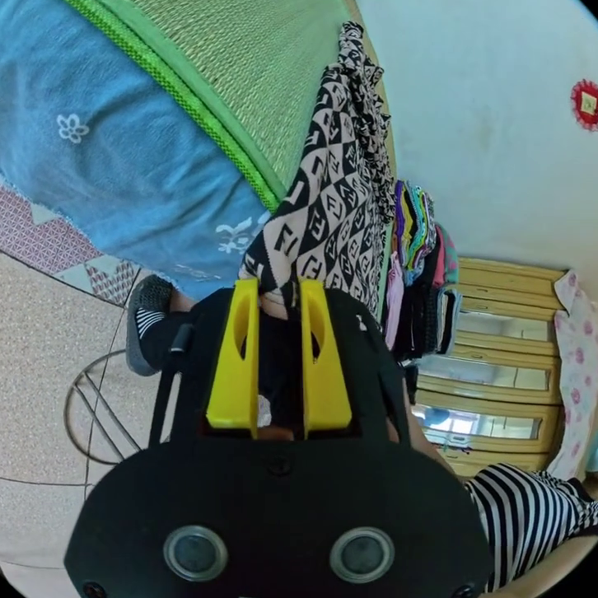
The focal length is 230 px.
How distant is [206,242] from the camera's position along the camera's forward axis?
0.771ft

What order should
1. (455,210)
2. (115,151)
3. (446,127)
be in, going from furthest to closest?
(455,210)
(446,127)
(115,151)

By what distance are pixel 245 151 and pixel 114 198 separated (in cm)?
14.8

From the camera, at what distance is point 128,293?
2.157 feet

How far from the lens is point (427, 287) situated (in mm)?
1591

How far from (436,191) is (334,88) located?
158.9 centimetres

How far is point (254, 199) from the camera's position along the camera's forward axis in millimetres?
187

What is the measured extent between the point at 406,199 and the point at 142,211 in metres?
1.497

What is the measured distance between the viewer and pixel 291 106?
0.200m

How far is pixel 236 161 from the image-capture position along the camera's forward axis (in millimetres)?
145

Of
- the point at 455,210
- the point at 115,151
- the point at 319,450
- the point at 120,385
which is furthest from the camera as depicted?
the point at 455,210

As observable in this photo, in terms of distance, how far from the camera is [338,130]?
28.1 cm

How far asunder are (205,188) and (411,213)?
1.415 meters

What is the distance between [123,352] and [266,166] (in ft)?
2.745

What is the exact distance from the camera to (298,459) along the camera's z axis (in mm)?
50

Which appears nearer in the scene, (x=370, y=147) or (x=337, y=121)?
(x=337, y=121)

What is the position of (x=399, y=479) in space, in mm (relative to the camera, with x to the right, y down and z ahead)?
(27, 46, 46)

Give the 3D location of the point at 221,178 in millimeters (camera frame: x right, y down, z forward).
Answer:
(-60, -95, 159)

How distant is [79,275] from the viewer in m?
0.495

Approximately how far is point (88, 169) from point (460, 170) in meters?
1.773

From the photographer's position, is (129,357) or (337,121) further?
(129,357)

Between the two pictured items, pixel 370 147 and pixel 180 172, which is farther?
pixel 370 147

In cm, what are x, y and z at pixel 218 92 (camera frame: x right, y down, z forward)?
(-5.4, -14.4, 11.4)
